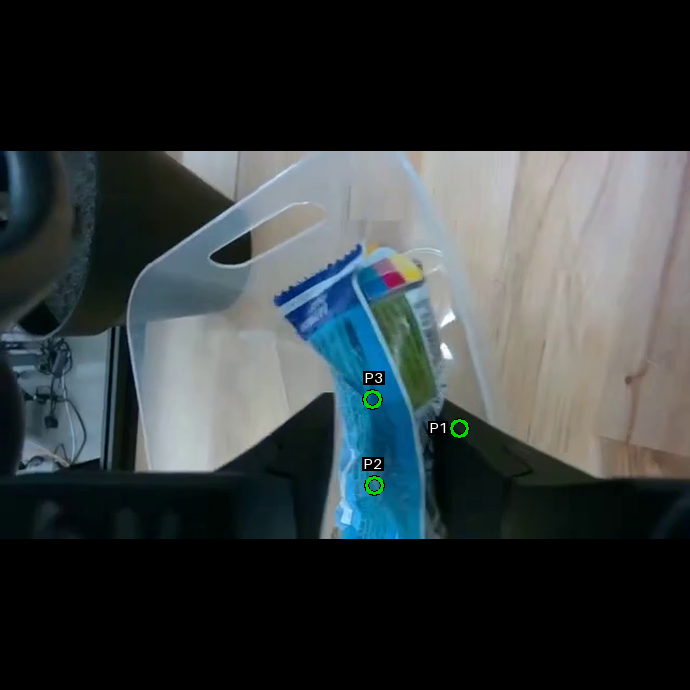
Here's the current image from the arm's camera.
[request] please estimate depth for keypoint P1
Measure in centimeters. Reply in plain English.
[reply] Looking through the camera, keypoint P1 is about 7.8 cm away.
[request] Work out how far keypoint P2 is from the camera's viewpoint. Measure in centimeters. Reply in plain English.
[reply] Along the camera's viewing axis, keypoint P2 is 9.6 cm out.
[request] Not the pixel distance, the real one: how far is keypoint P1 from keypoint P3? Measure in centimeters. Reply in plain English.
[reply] The distance of keypoint P1 from keypoint P3 is about 2.4 cm.
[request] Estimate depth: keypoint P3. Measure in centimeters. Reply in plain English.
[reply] Seen from the camera, keypoint P3 lies at a depth of 9.2 cm.
